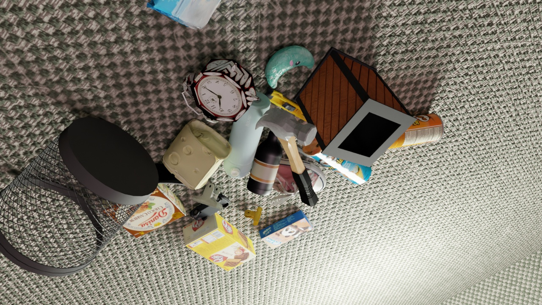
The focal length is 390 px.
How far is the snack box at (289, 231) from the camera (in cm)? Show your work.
Opposite edges: (263, 241), (307, 218)
Actual size parallel to the image plane ≈ 15.6 cm
Size in pixels = √((307 - 263)² + (241 - 218)²) = 50 px
Distance from the camera = focal length · actual size / size in pixels = 390 · 15.6 / 50 = 121.7 cm
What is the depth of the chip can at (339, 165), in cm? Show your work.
Opposite edges: (303, 146), (368, 179)
Actual size parallel to the image plane ≈ 18.4 cm
Size in pixels = √((368 - 303)² + (179 - 146)²) = 73 px
Distance from the camera = focal length · actual size / size in pixels = 390 · 18.4 / 73 = 98.3 cm
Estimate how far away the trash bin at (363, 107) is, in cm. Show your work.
Opposite edges: (311, 73), (387, 149)
Actual size parallel to the image plane ≈ 22.1 cm
Size in pixels = √((387 - 311)² + (149 - 73)²) = 107 px
Distance from the camera = focal length · actual size / size in pixels = 390 · 22.1 / 107 = 80.6 cm
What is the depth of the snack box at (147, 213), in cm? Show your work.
Opposite edges: (115, 221), (174, 193)
Actual size parallel to the image plane ≈ 15.9 cm
Size in pixels = √((174 - 115)² + (221 - 193)²) = 65 px
Distance from the camera = focal length · actual size / size in pixels = 390 · 15.9 / 65 = 95.4 cm
